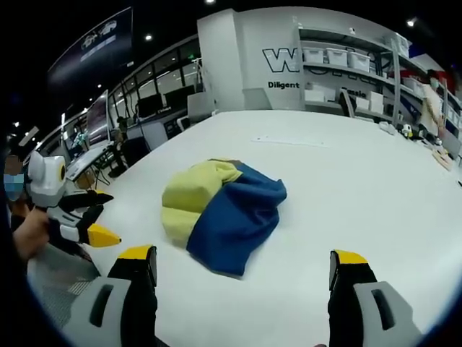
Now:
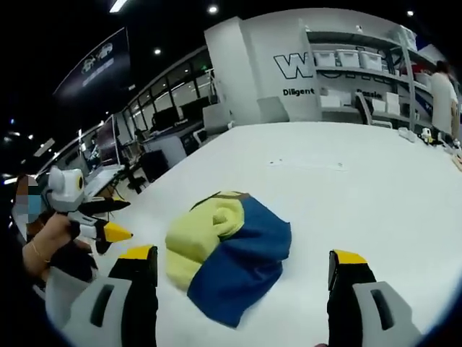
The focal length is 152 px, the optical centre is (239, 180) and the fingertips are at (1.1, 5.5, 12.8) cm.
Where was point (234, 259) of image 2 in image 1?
[235, 202]
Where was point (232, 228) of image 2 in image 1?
[232, 175]
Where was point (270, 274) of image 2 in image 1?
[269, 219]
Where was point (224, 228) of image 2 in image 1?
[225, 173]
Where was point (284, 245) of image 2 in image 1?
[280, 192]
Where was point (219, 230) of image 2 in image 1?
[222, 174]
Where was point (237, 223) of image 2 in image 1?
[235, 172]
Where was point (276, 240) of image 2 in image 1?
[272, 188]
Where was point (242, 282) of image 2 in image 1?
[243, 226]
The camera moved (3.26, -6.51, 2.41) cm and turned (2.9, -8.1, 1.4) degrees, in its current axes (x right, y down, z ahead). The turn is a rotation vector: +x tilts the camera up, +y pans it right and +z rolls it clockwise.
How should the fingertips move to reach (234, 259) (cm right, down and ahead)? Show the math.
In image 1: (235, 202)
Lens distortion: too large to triangulate
Estimated depth ≈ 18.7 cm
Right of the camera ≈ -0.6 cm
Down from the camera ≈ 10.6 cm
Offset = (right, down, depth) − fingertips = (-0.6, 10.6, 18.7) − (1.1, 5.5, 12.8) = (-1.7, 5.1, 5.9) cm
Would closing now pinch that exact spot? no
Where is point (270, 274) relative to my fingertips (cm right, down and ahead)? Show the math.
In image 1: (269, 219)
Lens distortion: too large to triangulate
Estimated depth ≈ 18.6 cm
Right of the camera ≈ 4.4 cm
Down from the camera ≈ 13.4 cm
Offset = (right, down, depth) − fingertips = (4.4, 13.4, 18.6) − (1.1, 5.5, 12.8) = (3.3, 7.9, 5.8) cm
Would closing now pinch that exact spot? no
